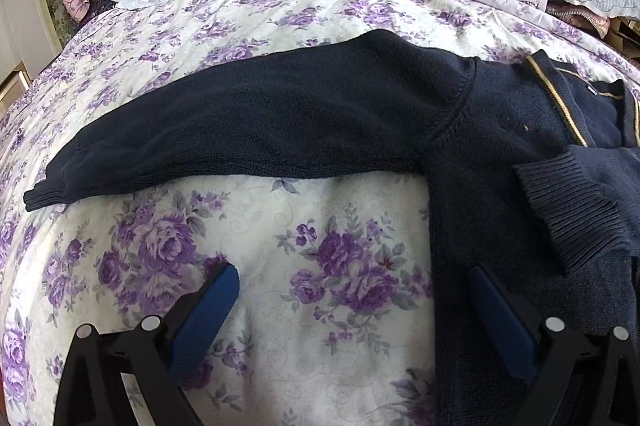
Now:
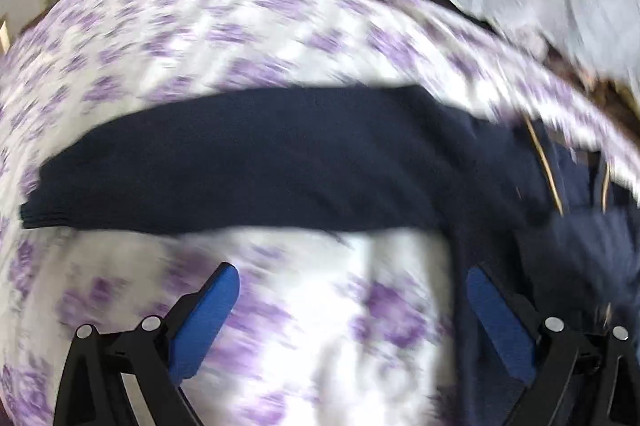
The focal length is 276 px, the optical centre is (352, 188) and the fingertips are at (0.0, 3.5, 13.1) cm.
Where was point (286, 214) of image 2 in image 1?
[244, 164]
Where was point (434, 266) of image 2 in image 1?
[409, 210]
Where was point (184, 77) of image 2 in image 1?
[168, 72]
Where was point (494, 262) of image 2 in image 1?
[490, 201]
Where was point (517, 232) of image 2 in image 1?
[520, 168]
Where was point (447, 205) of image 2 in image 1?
[427, 145]
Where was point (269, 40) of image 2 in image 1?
[245, 27]
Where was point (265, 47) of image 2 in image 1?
[240, 34]
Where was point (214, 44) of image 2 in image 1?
[197, 41]
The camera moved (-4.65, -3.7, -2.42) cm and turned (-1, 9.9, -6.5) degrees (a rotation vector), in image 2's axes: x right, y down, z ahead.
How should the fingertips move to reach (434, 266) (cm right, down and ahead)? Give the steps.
In image 1: (409, 210)
Lens distortion: small
Without the rotation = (409, 210) rotated by (1, -9.9, 6.5) degrees = (358, 208)
Shift in x = 358 − 434 = -76 px
Pixels from centre = 358 − 352 = 6 px
Depth = (focal length × move right − pixels from centre × move ahead) / shift = (276 × (-4.65) − 6 × (-2.42)) / (-76) = (-1283.4 − (-14.52)) / (-76) = -1268.88 / (-76) = 16.7 cm
Right of the camera ≈ 5.3 cm
Down from the camera ≈ 5.0 cm
From the fingertips = (right, down, depth) − fingertips = (5.3, 5.0, 16.7) − (0.0, 3.5, 13.1) = (5.3, 1.5, 3.6) cm
Would closing now pinch that exact spot? no
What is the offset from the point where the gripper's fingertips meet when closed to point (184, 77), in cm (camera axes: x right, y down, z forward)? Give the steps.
In image 1: (168, 72)
Lens distortion: too large to triangulate
Estimated depth ≈ 19.0 cm
Right of the camera ≈ -14.4 cm
Down from the camera ≈ -9.5 cm
From the fingertips = (right, down, depth) − fingertips = (-14.4, -9.5, 19.0) − (0.0, 3.5, 13.1) = (-14.4, -13.0, 5.9) cm
Would closing now pinch that exact spot? no
